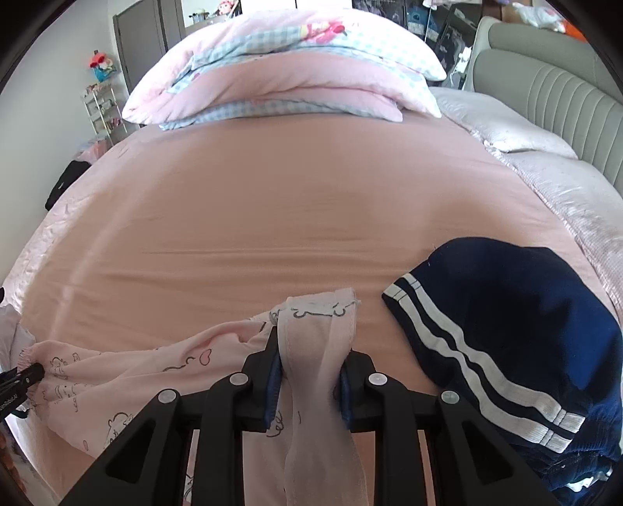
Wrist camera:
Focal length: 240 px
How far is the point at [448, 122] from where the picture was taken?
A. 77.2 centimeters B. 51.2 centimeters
B.
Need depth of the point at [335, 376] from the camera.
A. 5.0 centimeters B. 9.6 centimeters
B.
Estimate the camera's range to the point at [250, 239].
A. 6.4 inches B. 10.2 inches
B.
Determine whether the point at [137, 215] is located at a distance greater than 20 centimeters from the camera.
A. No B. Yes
B.
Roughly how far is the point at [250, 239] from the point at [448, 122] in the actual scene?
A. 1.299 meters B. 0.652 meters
B.
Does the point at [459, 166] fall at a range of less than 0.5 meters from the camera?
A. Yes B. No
A.
